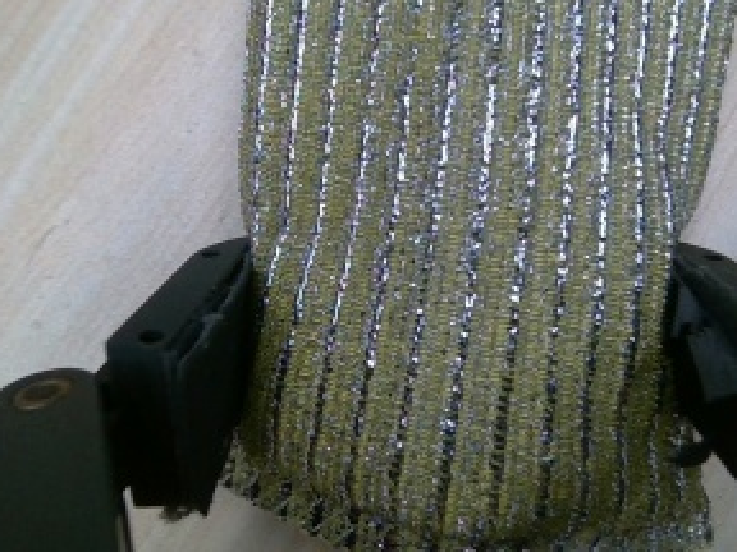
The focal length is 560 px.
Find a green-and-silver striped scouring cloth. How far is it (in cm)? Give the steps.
Pixel: (487, 72)
Opposite edges: (251, 231), (668, 249)
Apparent span = √((668 - 251)² + (249 - 231)²) = 417 px
Physical span ≈ 6.3 cm
Distance from the camera = focal length × physical span / apparent span = 560 × 6.3 / 417 = 8.5 cm
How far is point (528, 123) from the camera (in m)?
0.082
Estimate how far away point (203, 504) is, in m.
0.071
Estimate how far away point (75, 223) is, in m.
0.108
